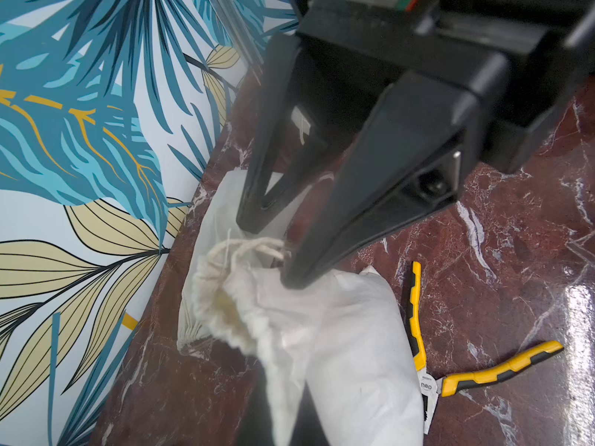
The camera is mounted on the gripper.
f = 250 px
[INFO] depth reading for pixel column 60, row 39: 34.0 cm.
[INFO] pixel column 151, row 206 distance from viewpoint: 49.2 cm.
[INFO] pixel column 138, row 168 z-depth: 46.1 cm.
[INFO] pixel column 555, row 223 depth estimate: 32.5 cm.
